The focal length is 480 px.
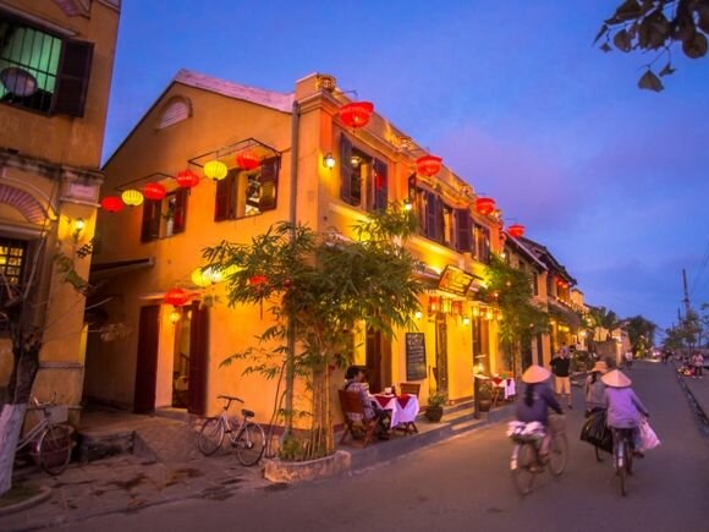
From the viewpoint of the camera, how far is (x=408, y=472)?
8204 millimetres

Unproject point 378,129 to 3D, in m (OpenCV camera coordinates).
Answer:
(0.62, -3.57, 12.47)

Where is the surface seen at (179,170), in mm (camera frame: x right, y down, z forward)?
(-4739, -2577, 12895)

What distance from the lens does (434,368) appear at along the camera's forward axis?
46.1 ft

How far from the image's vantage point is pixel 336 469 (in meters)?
8.16

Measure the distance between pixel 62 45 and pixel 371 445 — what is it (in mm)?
10079

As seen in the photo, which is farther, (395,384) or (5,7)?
(395,384)

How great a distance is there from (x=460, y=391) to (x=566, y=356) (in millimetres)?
3972

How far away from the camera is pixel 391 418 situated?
9.64m

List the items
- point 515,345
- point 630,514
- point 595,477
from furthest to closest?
point 515,345 → point 595,477 → point 630,514

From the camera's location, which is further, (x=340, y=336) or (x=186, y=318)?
(x=186, y=318)

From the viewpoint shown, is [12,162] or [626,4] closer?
[626,4]

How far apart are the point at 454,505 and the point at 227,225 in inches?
309

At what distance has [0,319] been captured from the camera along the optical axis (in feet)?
28.3

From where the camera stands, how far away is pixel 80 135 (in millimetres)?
9755

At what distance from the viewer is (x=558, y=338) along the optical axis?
105 feet

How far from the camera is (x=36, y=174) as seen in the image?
9.05 meters

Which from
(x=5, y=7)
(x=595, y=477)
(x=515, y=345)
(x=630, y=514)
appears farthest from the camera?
(x=515, y=345)

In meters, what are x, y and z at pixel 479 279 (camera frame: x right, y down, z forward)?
(4.28, 0.46, 16.40)

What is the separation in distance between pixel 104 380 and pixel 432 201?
11036 mm

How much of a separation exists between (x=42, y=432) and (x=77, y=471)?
893 mm

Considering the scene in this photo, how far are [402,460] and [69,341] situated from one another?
6765 millimetres

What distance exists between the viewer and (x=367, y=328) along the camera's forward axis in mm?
9753
